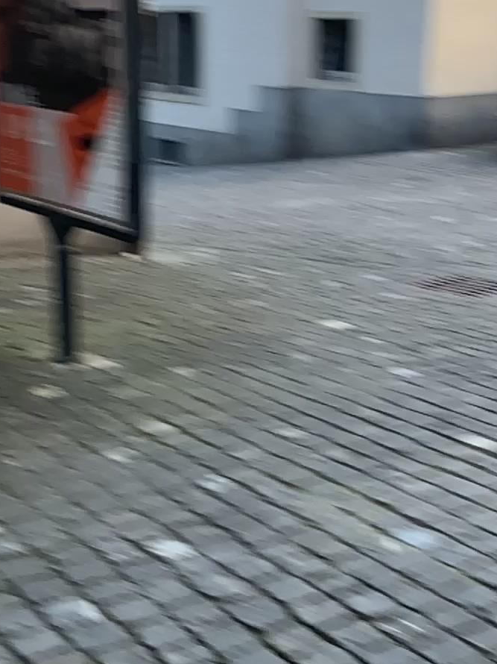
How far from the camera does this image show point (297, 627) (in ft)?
7.89

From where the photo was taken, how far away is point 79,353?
4208mm

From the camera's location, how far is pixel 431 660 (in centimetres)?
232

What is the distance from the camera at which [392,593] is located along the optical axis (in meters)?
2.57

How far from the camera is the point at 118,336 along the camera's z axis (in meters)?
4.49

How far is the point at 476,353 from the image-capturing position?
4.53 meters

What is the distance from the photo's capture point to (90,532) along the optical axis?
9.04 ft

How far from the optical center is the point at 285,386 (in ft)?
13.1

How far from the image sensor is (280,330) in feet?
15.5
